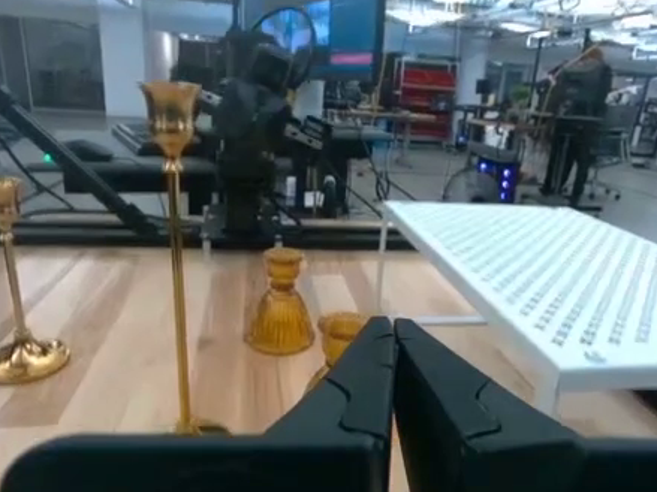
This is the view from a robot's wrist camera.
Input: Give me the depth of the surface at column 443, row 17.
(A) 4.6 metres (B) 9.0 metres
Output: A
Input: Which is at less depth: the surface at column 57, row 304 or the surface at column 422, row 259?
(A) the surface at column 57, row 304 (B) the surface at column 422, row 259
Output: A
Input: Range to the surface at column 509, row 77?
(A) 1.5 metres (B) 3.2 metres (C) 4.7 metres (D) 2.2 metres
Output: C
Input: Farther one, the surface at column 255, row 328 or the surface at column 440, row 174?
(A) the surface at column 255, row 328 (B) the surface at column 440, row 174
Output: B
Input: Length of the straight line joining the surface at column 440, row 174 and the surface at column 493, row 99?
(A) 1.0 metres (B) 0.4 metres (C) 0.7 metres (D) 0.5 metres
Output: A
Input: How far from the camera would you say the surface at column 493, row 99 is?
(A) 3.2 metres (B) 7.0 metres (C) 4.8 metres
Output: C
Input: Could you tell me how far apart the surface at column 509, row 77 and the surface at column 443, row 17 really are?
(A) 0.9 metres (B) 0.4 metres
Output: A
